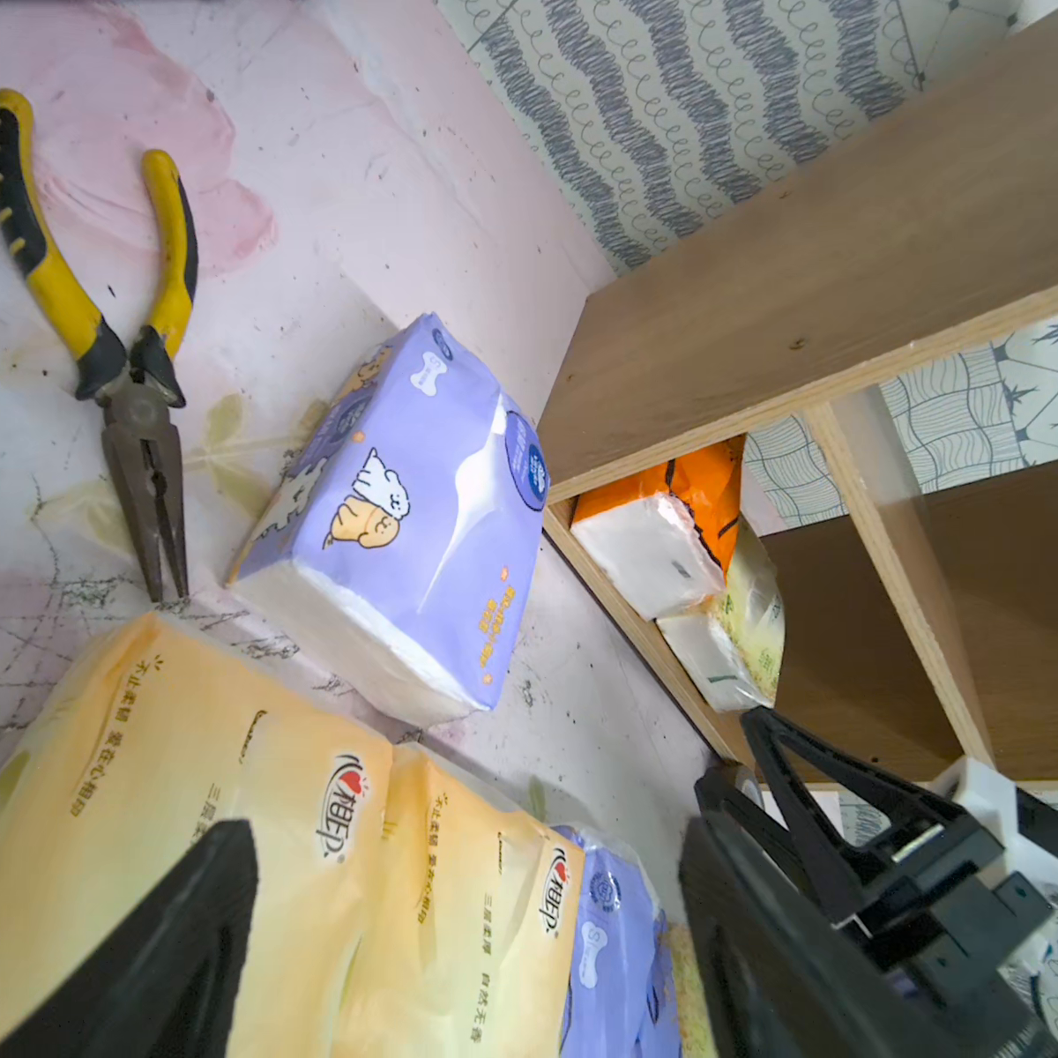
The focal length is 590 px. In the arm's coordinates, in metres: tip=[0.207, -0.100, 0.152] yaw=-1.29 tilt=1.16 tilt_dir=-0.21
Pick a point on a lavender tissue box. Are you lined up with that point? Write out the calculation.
Lavender tissue box: pixel (389, 548)
Where the gripper would land, going straight down: (139, 846)
Gap right in the image ≈ 0.037 m
Gap up in the image ≈ 0.085 m
Image right, in the arm's axes = (cos(yaw), sin(yaw)) = (cos(-1.29), sin(-1.29)) = (0.277, -0.961)
Image up, in the arm's axes = (-sin(yaw), cos(yaw)) = (0.961, 0.277)
Move = gap right × image right + gap up × image up = 0.037 × (0.277, -0.961) + 0.085 × (0.961, 0.277) = (0.092, -0.012) m
Target = tip + move = (0.207, -0.100) + (0.092, -0.012) = (0.299, -0.112) m
Distance to move = √(0.092² + (-0.012)²) = 0.093 m
Lined up (within 0.02 m)? 0.093 ≥ 0.02, so no
